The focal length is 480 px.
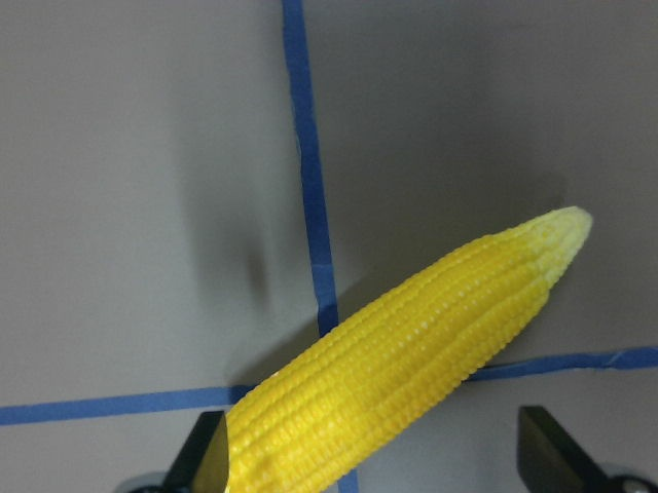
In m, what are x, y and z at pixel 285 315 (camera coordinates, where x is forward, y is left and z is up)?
(0.230, 0.022, -0.033)

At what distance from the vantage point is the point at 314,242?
0.737ft

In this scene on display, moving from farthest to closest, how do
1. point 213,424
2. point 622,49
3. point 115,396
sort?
point 115,396, point 622,49, point 213,424

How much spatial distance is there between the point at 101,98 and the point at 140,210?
0.053 meters

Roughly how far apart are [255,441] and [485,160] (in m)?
0.156

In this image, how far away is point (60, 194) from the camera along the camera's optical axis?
0.733ft

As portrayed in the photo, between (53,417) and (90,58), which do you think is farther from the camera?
(53,417)

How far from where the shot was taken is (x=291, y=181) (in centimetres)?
22.0

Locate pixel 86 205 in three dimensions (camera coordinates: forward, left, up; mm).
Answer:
(224, 115, 20)

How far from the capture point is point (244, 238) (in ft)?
0.738

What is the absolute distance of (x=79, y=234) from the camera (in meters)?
0.226

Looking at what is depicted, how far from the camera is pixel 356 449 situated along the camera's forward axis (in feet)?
0.607

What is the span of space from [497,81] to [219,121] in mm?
125

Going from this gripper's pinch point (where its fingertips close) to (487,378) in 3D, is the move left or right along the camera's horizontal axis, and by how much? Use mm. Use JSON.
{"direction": "right", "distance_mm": 64}

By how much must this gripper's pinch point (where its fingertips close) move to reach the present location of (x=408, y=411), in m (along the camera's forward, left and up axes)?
(0.026, -0.018, -0.006)

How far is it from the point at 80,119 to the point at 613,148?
242mm

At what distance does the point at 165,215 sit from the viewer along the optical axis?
0.735 feet

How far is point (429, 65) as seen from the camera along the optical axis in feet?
0.690

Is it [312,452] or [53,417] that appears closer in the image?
[312,452]

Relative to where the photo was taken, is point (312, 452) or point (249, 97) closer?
point (312, 452)

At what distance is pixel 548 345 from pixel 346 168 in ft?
0.424

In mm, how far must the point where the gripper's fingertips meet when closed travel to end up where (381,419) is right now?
26

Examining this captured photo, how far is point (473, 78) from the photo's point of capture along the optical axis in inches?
8.31

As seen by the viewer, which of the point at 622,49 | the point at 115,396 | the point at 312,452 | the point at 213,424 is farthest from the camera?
the point at 115,396

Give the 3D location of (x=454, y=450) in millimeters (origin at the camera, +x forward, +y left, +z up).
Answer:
(240, -62, -102)

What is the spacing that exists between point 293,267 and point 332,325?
0.111 feet

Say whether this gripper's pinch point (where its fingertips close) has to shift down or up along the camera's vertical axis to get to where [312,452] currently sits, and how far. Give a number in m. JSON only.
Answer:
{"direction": "down", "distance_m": 0.021}
